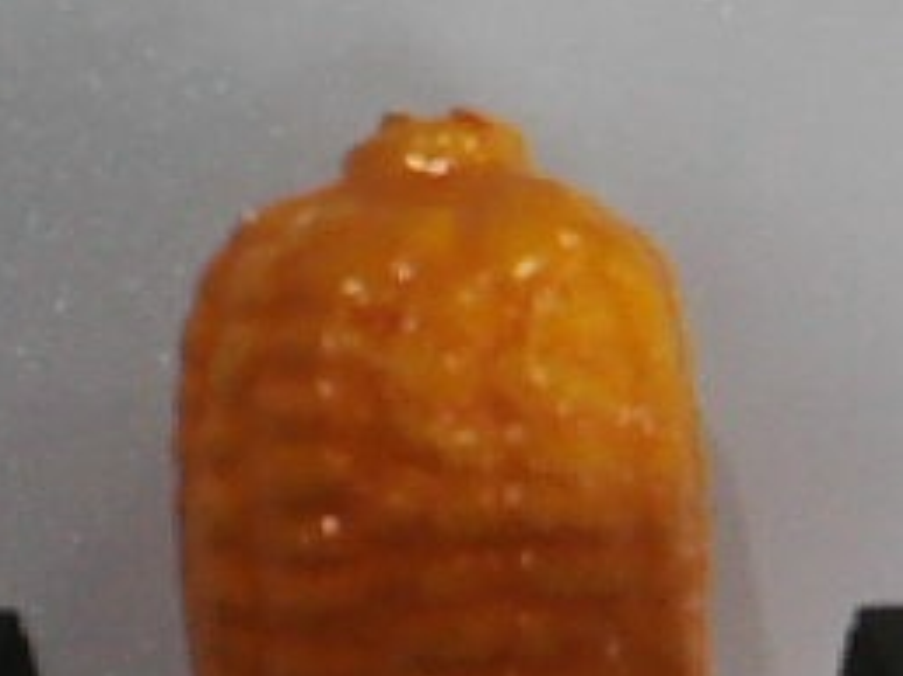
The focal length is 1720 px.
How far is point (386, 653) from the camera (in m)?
0.123
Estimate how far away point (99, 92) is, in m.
0.168
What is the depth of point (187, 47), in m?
0.169
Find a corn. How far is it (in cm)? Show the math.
Pixel: (435, 415)
Opposite edges: (191, 638), (706, 634)
Span in pixels = sqrt((706 - 191)**2 + (638 - 634)**2) = 515 px
True span ~ 3.9 cm
Distance = focal length * true span / span in pixels = 1720 * 3.9 / 515 = 13.0 cm
